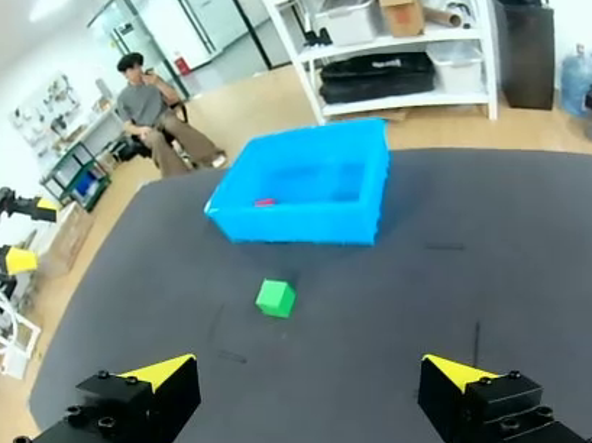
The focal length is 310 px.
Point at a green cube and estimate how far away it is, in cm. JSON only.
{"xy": [275, 297], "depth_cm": 32.9}
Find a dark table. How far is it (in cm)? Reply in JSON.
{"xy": [524, 281], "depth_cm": 26.5}
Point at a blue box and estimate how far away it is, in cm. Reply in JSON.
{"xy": [294, 225], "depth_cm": 36.7}
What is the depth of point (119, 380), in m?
0.07
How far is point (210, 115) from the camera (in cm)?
292.6
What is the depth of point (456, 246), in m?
0.32
